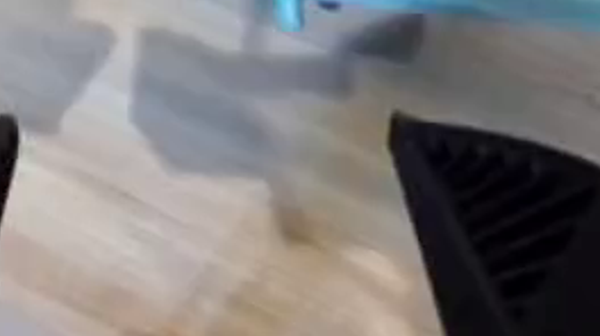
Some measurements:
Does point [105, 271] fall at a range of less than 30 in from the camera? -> Yes
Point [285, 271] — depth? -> Roughly 337 mm
